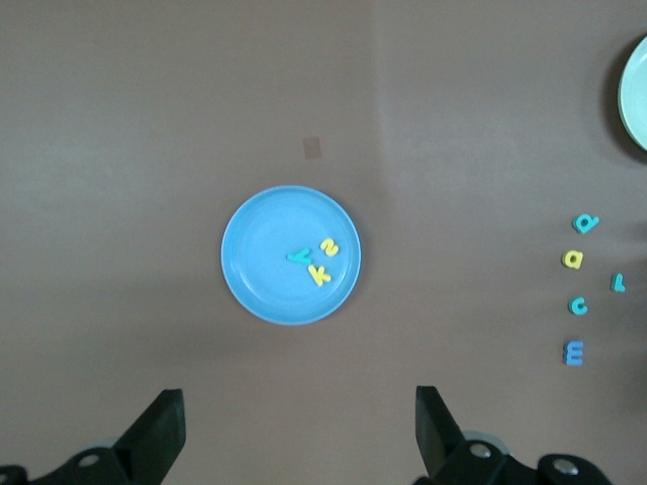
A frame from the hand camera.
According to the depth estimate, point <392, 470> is 61.1 cm from the camera.
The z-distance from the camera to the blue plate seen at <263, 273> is 57.7 cm.
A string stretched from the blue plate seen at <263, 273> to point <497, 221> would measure 35.4 cm.
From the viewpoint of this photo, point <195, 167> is 56.7 cm away.
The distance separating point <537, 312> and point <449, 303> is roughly 13.6 cm.
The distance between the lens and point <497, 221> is 57.7 cm.
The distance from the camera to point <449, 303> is 58.8 cm.
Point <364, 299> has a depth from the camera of 58.7 cm.
